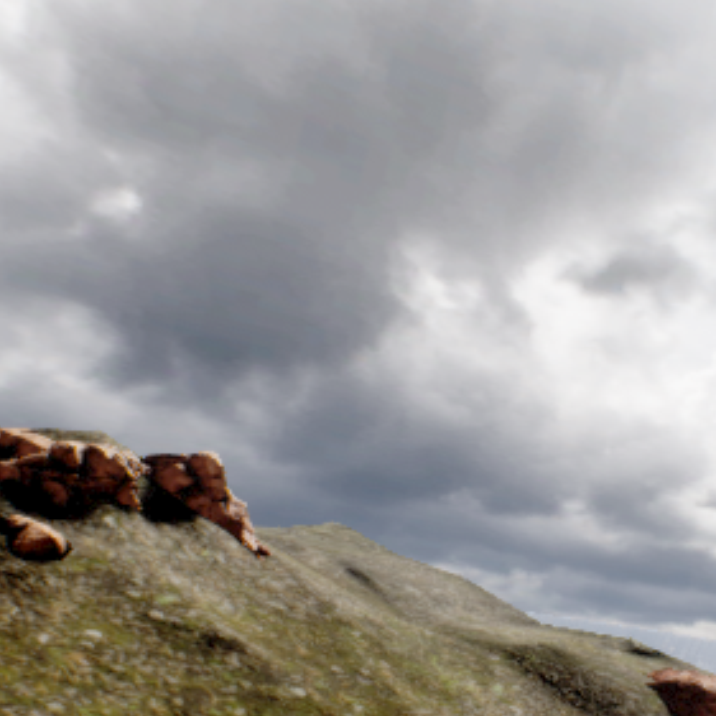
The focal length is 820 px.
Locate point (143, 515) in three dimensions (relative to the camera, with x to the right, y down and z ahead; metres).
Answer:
(-18.63, 15.21, 79.38)

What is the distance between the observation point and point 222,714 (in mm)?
54908

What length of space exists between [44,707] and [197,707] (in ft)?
30.5

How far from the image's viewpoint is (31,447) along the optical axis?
81.1 meters

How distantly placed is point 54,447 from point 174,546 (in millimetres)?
13488

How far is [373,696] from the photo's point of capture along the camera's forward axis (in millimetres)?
62600

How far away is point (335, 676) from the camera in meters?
64.4

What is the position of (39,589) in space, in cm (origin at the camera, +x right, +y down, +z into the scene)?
(-2229, 1753, 6405)

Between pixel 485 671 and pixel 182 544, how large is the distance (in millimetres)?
30793

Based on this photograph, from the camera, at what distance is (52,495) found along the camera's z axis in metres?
76.1

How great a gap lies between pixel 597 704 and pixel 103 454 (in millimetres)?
51036

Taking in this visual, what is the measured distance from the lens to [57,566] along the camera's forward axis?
6737 cm

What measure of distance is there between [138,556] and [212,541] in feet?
32.4

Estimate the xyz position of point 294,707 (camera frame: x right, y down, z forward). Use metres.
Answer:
(-4.32, 25.26, 57.78)

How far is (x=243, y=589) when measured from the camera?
76.0m

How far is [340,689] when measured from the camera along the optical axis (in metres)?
62.4

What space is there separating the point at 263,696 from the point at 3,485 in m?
31.7

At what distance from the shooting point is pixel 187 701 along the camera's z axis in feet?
181
